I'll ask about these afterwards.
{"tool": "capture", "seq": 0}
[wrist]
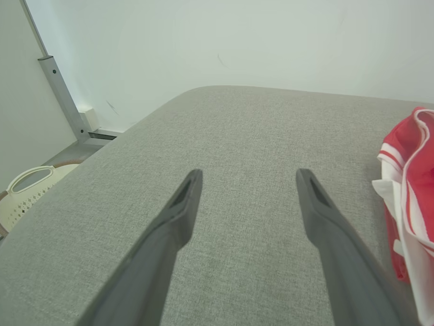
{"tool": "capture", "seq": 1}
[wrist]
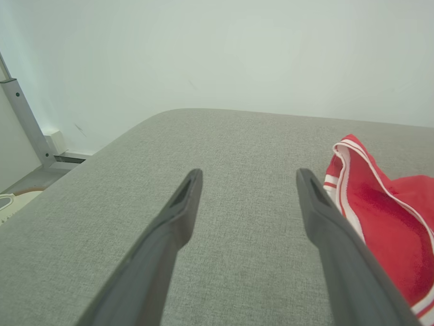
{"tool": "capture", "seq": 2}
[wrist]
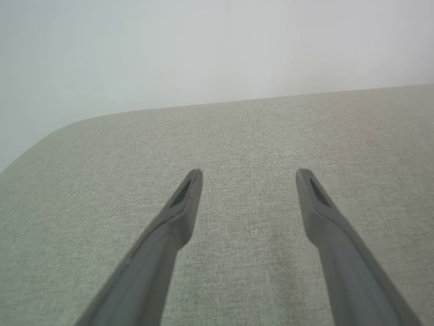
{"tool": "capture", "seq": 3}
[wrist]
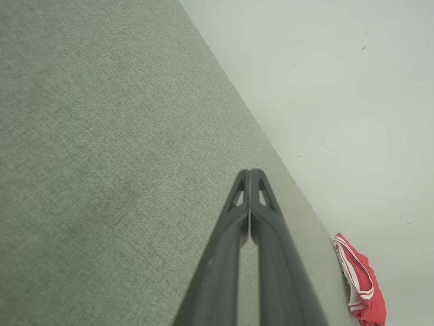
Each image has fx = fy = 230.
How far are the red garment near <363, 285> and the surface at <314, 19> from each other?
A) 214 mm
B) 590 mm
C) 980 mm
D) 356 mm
B
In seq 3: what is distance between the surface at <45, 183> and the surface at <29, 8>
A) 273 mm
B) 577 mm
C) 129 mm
C
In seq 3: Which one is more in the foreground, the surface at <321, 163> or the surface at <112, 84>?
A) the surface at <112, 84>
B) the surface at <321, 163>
A
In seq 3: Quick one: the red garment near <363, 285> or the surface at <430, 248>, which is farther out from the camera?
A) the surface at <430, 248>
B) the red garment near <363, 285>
A
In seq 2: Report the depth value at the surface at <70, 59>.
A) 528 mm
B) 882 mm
A
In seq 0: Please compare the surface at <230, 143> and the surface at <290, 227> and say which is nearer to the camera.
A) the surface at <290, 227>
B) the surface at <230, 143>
A
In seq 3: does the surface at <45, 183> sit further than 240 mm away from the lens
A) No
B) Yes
A
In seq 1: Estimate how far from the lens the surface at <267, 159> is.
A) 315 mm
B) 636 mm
A
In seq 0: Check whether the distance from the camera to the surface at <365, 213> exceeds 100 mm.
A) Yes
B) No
A
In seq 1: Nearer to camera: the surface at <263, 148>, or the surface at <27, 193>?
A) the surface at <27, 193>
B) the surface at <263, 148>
B
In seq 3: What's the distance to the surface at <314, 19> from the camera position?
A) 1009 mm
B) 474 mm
B
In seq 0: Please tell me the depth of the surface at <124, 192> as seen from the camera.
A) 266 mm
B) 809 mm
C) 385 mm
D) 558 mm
A
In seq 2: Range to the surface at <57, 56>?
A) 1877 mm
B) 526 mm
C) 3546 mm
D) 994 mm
B
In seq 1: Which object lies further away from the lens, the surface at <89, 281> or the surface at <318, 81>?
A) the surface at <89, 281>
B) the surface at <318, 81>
B
